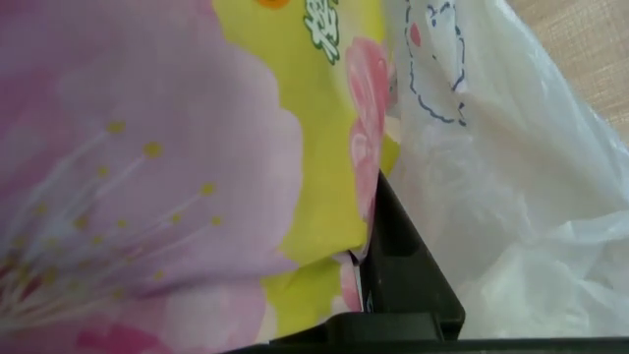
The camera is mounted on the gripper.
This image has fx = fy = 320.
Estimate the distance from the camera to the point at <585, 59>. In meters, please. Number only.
0.235

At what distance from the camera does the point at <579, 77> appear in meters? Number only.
0.237

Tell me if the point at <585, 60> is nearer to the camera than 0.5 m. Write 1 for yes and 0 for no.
1

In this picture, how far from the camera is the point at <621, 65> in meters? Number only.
0.219

